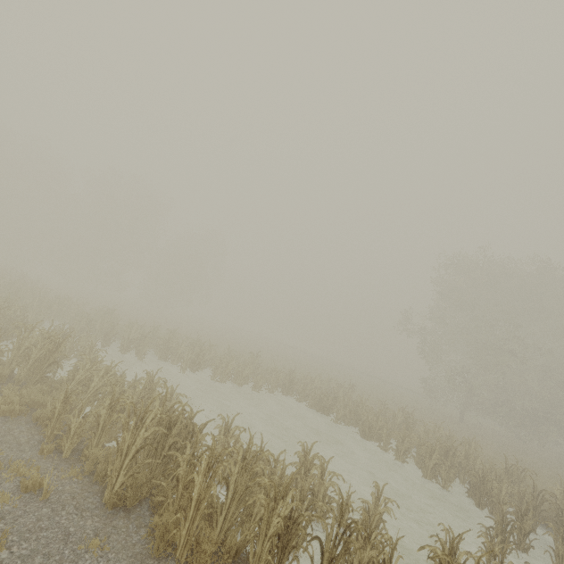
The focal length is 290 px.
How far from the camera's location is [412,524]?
31.1 ft

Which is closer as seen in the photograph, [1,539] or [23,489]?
[1,539]

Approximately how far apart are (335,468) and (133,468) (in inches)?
361

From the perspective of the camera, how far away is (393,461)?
1412 cm

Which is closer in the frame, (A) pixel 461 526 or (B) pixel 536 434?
(A) pixel 461 526

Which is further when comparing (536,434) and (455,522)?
(536,434)

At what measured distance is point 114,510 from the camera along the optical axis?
522cm

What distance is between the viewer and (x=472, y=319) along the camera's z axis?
26.1m

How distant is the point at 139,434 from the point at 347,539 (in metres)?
4.12

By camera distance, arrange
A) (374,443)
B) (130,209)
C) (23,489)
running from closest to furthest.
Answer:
(23,489), (374,443), (130,209)

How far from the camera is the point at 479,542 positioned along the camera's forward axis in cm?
938

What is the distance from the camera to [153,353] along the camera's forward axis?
19.4 metres

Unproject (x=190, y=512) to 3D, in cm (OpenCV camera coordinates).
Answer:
(-152, 383, 471)

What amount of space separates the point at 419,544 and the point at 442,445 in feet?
18.8

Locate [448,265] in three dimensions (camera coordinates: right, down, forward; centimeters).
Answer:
(1728, -167, 2976)

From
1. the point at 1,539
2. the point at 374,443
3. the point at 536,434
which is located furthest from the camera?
the point at 536,434

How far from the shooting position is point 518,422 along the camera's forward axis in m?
24.0

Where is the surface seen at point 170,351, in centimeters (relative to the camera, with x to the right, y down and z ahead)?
(-704, 440, 1802)

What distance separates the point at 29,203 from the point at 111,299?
1632 centimetres
